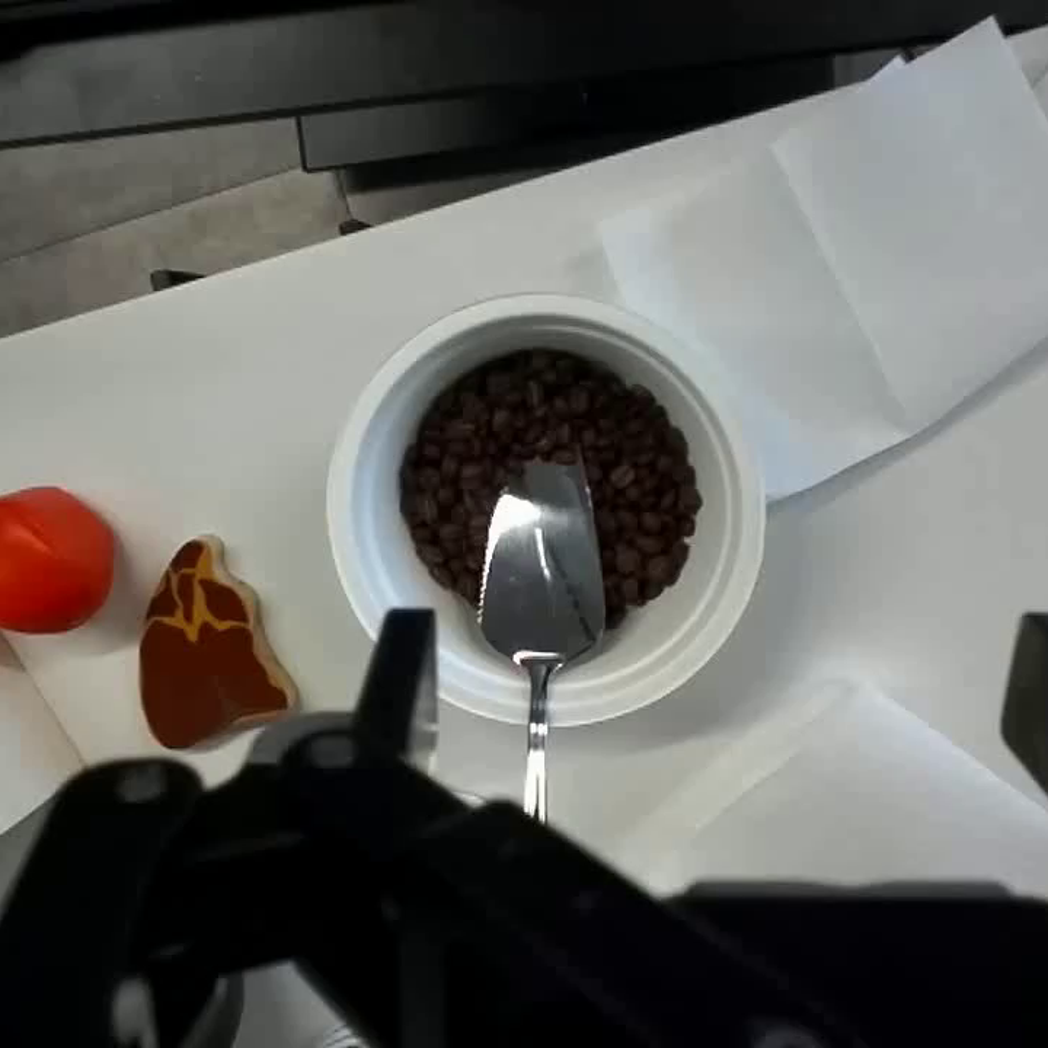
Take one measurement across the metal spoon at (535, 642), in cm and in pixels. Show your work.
Real size ≈ 4.0 cm
Endpoints: (489, 642), (596, 642)
Size in pixels = 596 − 489 = 107 px
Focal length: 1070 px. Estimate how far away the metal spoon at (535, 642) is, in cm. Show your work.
Depth = focal length × real size / size in pixels = 1070 × 4.0 / 107 = 40.0 cm
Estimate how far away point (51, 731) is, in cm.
46.8
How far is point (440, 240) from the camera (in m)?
0.416
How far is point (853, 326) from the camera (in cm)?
38.6
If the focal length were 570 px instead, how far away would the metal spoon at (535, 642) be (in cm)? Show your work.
Depth = focal length × real size / size in pixels = 570 × 4.0 / 107 = 21.3 cm
